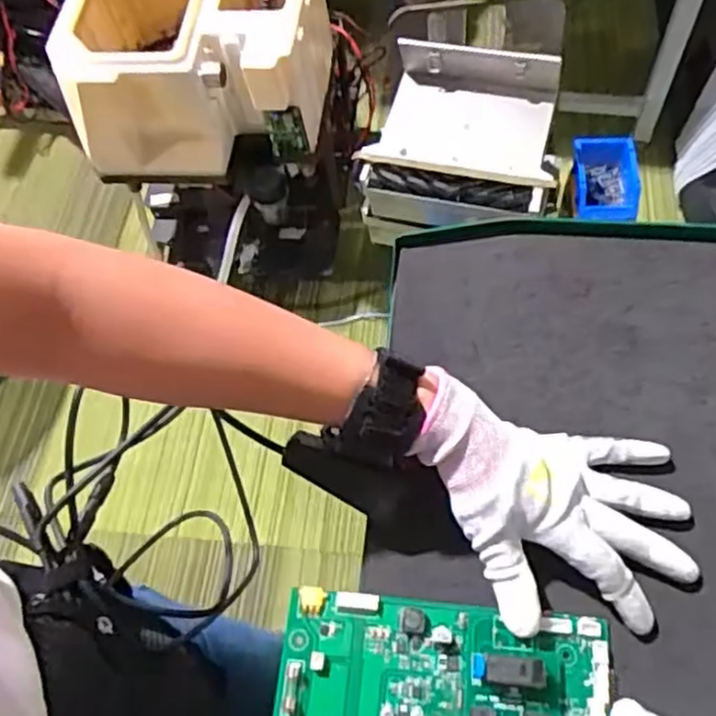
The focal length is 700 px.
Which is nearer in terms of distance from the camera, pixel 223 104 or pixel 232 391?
pixel 232 391

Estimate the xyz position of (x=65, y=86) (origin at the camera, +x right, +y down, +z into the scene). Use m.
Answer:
(-0.450, -0.418, 1.085)

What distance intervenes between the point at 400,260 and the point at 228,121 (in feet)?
2.755

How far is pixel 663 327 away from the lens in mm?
457

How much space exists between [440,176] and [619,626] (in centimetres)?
87.2

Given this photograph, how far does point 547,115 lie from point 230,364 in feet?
3.325

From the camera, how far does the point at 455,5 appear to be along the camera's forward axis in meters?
1.394

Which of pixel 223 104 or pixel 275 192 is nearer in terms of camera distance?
pixel 223 104

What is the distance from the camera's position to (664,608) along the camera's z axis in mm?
393

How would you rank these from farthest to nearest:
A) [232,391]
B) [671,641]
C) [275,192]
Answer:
[275,192] > [671,641] > [232,391]

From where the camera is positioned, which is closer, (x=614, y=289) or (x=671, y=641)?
(x=671, y=641)

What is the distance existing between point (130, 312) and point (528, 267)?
0.911 ft

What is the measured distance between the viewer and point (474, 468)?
0.363m

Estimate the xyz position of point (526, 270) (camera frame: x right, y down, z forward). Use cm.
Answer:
(11.6, -6.1, 48.1)

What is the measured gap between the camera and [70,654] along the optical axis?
39.3cm

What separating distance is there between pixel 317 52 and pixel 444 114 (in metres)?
0.246

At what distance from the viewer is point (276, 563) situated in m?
1.316

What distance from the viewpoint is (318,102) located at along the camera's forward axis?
1212mm

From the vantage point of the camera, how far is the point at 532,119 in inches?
46.53

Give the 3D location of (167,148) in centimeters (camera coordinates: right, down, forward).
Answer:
(-31.8, -35.1, 117.7)

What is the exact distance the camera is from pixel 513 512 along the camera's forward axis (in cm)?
36.3

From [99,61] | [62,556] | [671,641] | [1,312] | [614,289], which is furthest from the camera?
[99,61]

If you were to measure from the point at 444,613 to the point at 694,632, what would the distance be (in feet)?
0.454
